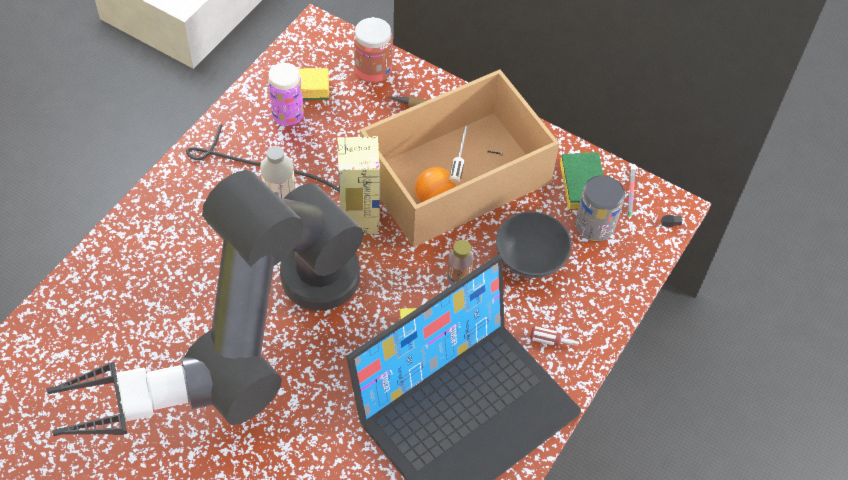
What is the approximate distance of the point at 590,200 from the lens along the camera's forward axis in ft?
6.87

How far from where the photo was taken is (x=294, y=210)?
186.2 centimetres

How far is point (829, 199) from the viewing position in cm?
327.2

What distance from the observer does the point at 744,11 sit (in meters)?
2.31

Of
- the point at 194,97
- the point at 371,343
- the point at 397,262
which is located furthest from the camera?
the point at 194,97

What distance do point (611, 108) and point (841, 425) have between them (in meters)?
0.97

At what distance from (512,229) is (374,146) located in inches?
12.08

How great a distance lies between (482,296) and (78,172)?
1.67 m

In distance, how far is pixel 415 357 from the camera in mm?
1929

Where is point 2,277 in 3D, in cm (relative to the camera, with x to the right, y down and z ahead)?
(-107.5, 9.6, 304.4)

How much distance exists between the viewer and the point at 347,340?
2046 mm

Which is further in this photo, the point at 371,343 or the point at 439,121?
the point at 439,121

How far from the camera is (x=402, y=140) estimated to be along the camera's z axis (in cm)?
223.5

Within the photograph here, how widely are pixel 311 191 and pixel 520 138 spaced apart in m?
0.49

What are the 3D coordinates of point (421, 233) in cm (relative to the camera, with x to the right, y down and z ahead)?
(-0.4, -1.2, 213.2)

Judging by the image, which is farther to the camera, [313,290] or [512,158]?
[512,158]

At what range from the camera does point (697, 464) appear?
2.83m
